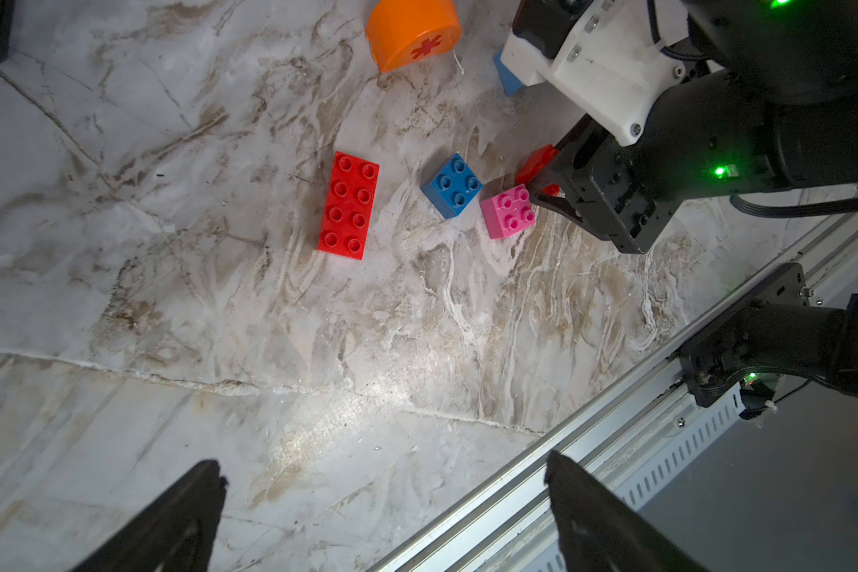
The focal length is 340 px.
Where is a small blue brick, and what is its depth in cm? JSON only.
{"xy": [452, 183], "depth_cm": 25.0}
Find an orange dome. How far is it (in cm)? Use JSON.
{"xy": [413, 22], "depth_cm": 22.1}
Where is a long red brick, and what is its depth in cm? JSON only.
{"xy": [349, 204], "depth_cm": 22.9}
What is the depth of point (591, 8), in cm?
16.8
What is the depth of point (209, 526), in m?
0.09
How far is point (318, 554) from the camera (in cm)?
25.4
